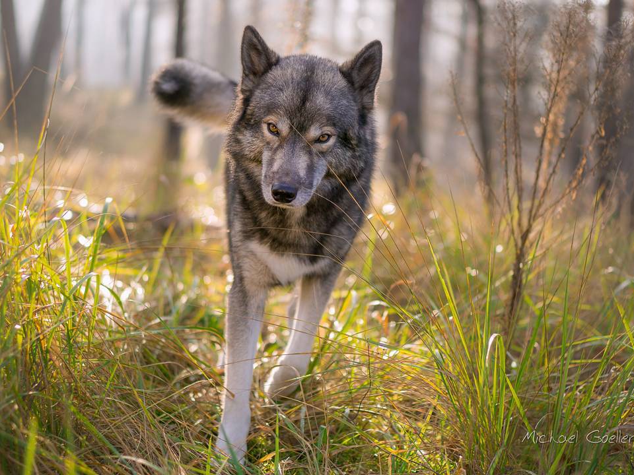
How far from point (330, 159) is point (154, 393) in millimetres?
1486

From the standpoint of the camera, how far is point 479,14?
8.53 meters

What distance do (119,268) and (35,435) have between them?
2.17 meters

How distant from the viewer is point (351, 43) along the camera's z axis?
20.7 meters

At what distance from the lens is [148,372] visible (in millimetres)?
2387

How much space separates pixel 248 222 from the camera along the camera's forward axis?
2.82 meters

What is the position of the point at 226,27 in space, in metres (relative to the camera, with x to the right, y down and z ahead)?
(-5.04, -11.68, 28.08)

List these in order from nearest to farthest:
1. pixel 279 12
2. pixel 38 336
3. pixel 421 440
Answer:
1. pixel 38 336
2. pixel 421 440
3. pixel 279 12

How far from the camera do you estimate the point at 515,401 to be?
6.68 ft

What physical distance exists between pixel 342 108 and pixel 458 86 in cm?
88

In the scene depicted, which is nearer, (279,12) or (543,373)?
(543,373)

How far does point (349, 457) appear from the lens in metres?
2.34

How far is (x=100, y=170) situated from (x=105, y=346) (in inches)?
277

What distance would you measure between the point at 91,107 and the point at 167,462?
23.4m

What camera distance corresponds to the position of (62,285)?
211 centimetres

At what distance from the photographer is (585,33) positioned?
8.98ft

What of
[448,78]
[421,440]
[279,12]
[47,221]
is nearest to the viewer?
[421,440]

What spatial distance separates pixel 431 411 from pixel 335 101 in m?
1.67

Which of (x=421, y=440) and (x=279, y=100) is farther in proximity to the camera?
(x=279, y=100)

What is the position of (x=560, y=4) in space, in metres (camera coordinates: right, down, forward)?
(1.34, -1.28, 2.80)

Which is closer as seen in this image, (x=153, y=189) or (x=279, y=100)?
(x=279, y=100)

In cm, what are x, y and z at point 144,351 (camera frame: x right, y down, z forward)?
(-94, 62, 276)

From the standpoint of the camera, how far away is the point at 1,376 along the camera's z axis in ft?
5.66
